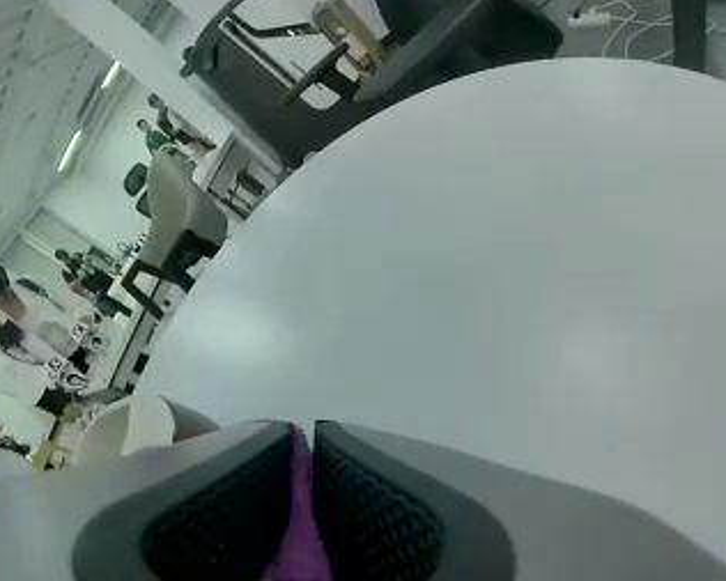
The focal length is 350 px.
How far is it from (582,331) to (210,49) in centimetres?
206.1

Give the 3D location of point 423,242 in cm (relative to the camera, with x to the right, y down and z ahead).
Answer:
(2.9, -2.3, 16.6)

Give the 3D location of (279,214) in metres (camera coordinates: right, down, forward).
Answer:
(-0.074, -0.067, 0.297)

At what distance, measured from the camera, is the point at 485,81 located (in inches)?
7.32

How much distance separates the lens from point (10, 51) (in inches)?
63.14

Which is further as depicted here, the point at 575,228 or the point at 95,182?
the point at 95,182

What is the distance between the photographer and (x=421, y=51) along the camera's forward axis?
37.8 cm

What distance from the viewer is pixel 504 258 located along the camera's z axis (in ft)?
0.43

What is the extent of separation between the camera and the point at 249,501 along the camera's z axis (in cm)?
8.3

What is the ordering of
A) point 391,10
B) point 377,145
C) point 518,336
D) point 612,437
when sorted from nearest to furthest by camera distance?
point 612,437
point 518,336
point 377,145
point 391,10

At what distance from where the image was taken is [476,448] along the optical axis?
10.6cm

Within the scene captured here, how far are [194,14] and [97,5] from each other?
34.33 inches

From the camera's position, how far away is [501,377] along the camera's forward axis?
0.11 m

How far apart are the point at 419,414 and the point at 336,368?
53 millimetres

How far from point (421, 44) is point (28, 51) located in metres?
3.81

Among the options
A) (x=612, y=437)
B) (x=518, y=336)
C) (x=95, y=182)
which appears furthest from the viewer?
(x=95, y=182)

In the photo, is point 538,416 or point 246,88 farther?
point 246,88

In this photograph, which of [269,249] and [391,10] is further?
[391,10]

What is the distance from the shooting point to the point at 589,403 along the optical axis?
0.295 ft

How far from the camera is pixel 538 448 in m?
0.09

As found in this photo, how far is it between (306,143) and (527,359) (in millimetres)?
2067

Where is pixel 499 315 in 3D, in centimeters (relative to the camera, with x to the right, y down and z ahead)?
(4.9, 0.9, 12.3)

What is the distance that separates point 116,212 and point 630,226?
17.333 feet
